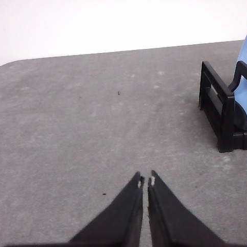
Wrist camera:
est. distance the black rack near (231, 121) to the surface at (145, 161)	11.6cm
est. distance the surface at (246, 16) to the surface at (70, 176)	64.9cm
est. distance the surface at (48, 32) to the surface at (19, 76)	16.2cm
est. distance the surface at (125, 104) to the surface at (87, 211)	22.5cm
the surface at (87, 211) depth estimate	24.8cm
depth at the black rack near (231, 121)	26.9cm
